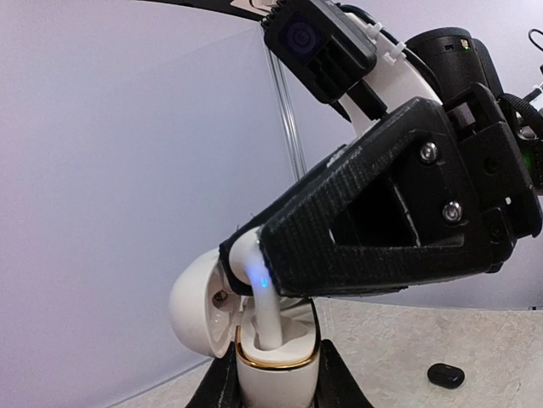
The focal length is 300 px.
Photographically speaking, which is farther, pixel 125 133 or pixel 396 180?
pixel 125 133

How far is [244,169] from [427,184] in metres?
0.74

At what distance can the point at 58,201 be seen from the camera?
48.4 centimetres

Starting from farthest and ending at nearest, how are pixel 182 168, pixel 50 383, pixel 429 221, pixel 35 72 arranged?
pixel 182 168 → pixel 35 72 → pixel 50 383 → pixel 429 221

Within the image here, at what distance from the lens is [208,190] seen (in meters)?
0.73

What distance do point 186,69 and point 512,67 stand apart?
785 mm

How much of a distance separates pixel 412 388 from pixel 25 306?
70.0 centimetres

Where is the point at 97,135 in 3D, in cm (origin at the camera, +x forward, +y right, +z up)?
(54.8, -36.5, 14.5)

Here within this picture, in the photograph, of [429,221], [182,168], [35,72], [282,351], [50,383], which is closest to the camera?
[282,351]

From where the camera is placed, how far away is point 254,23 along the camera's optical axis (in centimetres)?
88.8

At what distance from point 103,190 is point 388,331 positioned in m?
0.68

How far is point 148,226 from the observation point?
2.010 ft

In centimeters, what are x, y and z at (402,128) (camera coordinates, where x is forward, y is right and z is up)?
(8.3, 4.0, 2.3)

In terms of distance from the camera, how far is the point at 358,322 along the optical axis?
0.67 metres

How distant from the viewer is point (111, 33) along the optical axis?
1.853 ft

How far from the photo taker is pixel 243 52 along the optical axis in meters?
0.85

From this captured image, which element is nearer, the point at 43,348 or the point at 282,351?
the point at 282,351

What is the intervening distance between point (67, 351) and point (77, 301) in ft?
0.36

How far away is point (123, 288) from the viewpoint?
557mm

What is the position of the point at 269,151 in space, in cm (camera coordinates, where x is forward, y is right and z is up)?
(87.8, -0.6, 15.5)

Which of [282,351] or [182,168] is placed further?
[182,168]

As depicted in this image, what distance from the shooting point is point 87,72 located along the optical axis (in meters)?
0.53

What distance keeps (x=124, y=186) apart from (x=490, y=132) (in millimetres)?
632
